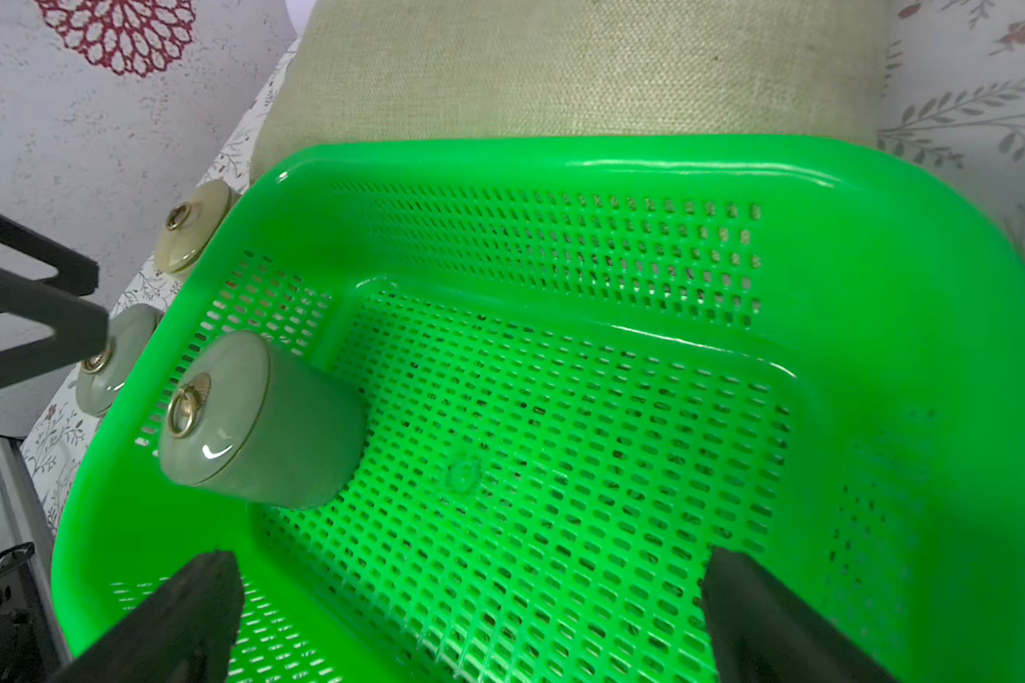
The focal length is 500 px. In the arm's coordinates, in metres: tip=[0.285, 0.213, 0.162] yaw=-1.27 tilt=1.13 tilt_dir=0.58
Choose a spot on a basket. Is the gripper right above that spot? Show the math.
Basket: at (668, 347)
Spot straight below the gripper: (657, 627)
Offset right in the picture ≈ 0.027 m
Offset up in the picture ≈ 0.111 m
Picture right, in the arm's axes = (cos(yaw), sin(yaw)) = (cos(-1.27), sin(-1.27)) = (0.296, -0.955)
Picture up, in the arm's axes = (-sin(yaw), cos(yaw)) = (0.955, 0.296)
Move = offset right · picture right + offset up · picture up = 0.027 · (0.296, -0.955) + 0.111 · (0.955, 0.296) = (0.114, 0.007) m
Target = tip + move = (0.285, 0.213) + (0.114, 0.007) = (0.399, 0.220) m
Length of the move = √(0.114² + 0.007²) = 0.114 m
Lined up (within 0.02 m)? 0.114 ≥ 0.02, so no
